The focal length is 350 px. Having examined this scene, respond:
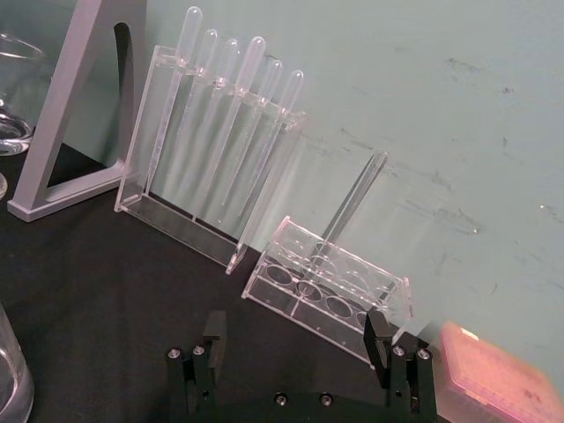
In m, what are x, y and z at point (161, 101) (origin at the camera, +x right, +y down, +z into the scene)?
(-0.125, -0.116, 0.365)

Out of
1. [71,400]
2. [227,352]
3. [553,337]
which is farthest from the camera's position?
[553,337]

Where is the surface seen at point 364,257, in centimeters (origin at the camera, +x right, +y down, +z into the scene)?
(10.1, 5.5, 41.3)

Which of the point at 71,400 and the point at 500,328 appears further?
the point at 500,328

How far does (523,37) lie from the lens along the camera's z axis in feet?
0.991

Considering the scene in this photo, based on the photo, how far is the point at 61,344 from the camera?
0.242 metres

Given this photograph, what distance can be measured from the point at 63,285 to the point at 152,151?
17.7 cm

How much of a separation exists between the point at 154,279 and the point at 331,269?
7.93 inches

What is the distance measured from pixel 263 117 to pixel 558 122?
0.286 m

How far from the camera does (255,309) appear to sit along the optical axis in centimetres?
35.3

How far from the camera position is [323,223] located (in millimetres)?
413

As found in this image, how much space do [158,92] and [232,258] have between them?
0.623ft

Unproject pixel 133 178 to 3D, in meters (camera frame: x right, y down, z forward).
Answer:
(-0.168, -0.038, 0.397)

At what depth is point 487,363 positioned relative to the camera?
1.137ft

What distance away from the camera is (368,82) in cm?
34.9

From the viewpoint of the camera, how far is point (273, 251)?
1.385 ft

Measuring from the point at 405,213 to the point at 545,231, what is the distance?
137 millimetres

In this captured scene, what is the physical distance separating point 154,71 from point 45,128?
0.111 m

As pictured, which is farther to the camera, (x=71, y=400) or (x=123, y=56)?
(x=123, y=56)

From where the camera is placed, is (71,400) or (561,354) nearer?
(71,400)

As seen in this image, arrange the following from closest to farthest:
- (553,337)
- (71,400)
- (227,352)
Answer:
1. (71,400)
2. (227,352)
3. (553,337)

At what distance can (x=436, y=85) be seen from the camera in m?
0.333

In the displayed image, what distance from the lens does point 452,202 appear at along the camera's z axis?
0.365 meters
